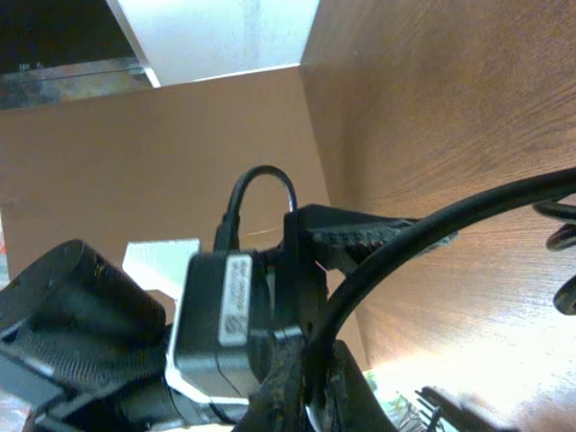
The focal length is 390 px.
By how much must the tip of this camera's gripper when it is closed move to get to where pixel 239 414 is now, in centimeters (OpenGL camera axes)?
(-3.1, -6.2, -9.6)

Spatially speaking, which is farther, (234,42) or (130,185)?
(130,185)

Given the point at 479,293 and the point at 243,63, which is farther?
the point at 243,63

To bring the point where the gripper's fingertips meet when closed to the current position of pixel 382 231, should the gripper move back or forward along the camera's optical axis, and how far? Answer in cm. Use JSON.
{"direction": "forward", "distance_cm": 9.9}

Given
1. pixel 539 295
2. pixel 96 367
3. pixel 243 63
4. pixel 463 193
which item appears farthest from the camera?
pixel 243 63

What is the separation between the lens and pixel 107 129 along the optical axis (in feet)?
3.20

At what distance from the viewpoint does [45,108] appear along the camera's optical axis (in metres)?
0.97

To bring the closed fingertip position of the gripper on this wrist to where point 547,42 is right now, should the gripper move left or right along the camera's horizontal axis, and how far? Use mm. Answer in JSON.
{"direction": "right", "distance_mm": 184}

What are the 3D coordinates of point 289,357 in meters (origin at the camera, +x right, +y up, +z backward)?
(0.001, -0.029, -0.080)

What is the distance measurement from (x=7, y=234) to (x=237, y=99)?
24.35 inches

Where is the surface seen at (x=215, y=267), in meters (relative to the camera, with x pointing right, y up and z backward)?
(-0.024, -0.017, -0.134)

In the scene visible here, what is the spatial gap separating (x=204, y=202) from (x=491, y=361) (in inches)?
28.55

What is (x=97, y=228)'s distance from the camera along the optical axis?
3.137 feet

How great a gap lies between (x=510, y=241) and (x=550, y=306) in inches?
2.63

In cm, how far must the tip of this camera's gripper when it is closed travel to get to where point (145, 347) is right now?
13.4

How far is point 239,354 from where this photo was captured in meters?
0.12

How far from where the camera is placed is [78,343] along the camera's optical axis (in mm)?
180

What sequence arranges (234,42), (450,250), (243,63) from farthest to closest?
(243,63) > (234,42) > (450,250)

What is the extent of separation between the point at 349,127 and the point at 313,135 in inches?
10.75

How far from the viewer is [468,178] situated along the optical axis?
0.40m

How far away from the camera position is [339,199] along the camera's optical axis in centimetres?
91.9

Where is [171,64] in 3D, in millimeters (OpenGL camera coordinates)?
(-262, 344, -903)

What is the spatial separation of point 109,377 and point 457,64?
15.51 inches

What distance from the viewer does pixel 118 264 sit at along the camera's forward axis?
0.95m

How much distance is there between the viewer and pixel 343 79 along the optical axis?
0.72m

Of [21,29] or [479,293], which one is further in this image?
[21,29]

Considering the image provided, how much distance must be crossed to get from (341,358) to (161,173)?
95.5cm
